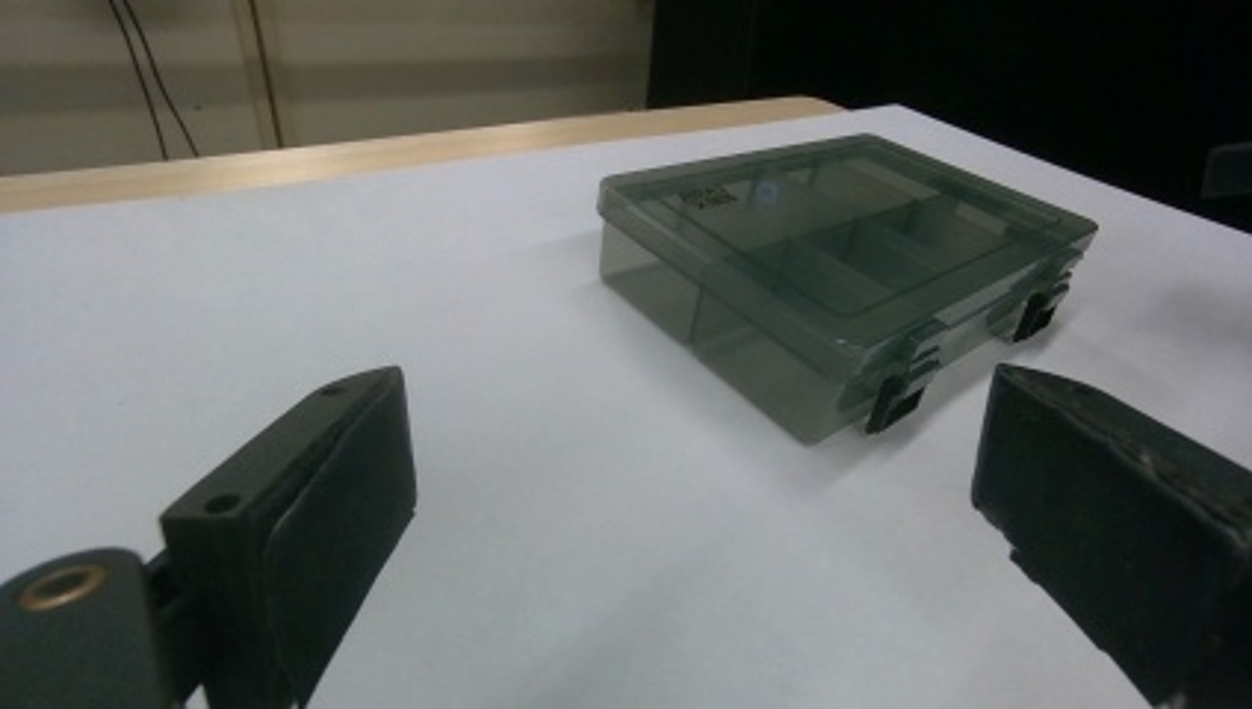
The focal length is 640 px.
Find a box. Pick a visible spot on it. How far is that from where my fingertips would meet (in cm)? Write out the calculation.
Where the fingertips would meet: at (681, 397), depth ≈ 11.4 cm
Box: at (810, 326), depth ≈ 20.2 cm
Forward = object depth − fingertip depth = 20.2 − 11.4 = 8.8 cm
Right of the fingertips ≈ 4.8 cm
Down from the fingertips ≈ -1.7 cm
Straight-line distance = √(forward² + right² + down²) = √(8.8² + 4.8² + (-1.7)²) = 10.2 cm
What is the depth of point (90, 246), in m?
0.259
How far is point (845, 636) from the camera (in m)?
0.168
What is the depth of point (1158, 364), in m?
0.299
